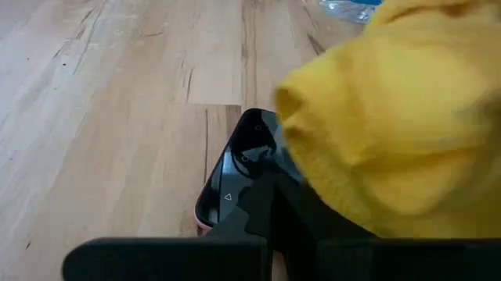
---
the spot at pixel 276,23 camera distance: 19.8 cm.
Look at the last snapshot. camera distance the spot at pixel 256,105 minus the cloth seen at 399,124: 7.4 cm.
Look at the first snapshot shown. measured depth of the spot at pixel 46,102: 13.0 cm.
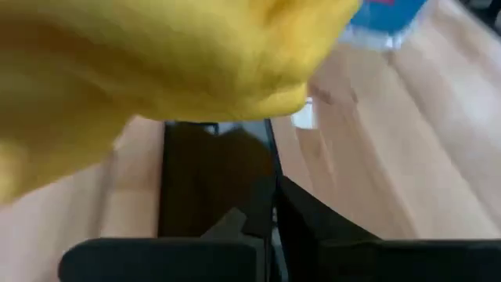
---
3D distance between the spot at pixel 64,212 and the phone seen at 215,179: 8.3 cm.
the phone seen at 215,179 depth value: 15.0 cm.
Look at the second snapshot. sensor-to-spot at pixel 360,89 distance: 20.8 cm.
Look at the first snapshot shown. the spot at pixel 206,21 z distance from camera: 19.0 cm.
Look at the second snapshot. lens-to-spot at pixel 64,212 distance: 13.7 cm.
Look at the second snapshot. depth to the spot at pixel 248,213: 6.9 cm.
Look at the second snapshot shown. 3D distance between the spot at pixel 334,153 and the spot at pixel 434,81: 13.2 cm.
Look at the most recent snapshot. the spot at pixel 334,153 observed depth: 17.0 cm.
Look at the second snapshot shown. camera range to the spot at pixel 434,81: 22.1 cm.
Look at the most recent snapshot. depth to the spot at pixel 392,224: 14.4 cm.
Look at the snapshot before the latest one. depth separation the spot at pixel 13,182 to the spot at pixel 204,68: 5.2 cm.
